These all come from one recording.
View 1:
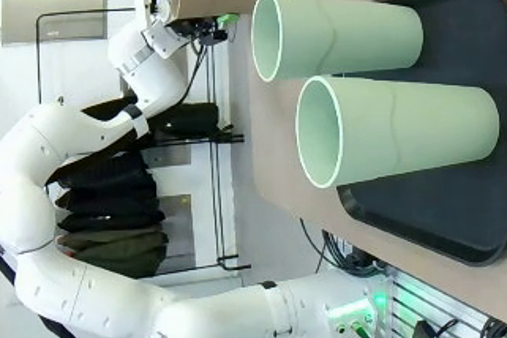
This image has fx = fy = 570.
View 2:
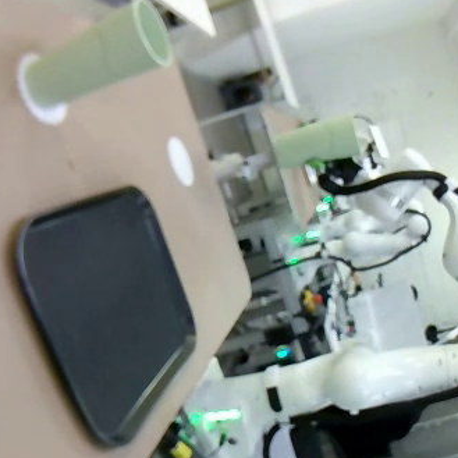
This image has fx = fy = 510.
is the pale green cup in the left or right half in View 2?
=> right
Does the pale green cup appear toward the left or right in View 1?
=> right
